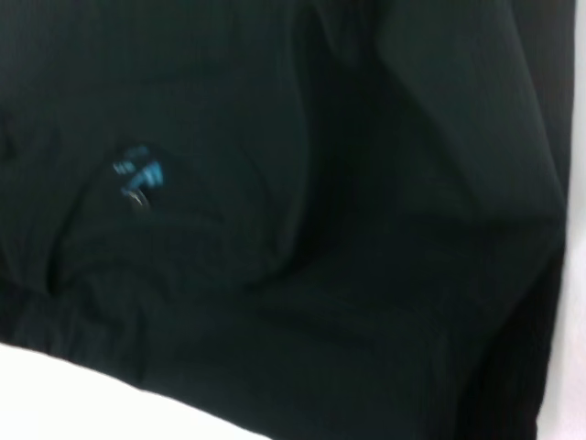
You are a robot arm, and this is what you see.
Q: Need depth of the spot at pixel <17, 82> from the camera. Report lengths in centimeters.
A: I'd estimate 40.4 cm.
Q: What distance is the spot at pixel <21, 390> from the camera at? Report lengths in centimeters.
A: The camera is 40.3 cm from the spot at pixel <21, 390>.
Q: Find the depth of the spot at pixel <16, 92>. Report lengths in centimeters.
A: Its depth is about 40.5 cm.
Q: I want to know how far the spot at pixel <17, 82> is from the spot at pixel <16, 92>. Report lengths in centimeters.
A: Estimated: 0.7 cm.
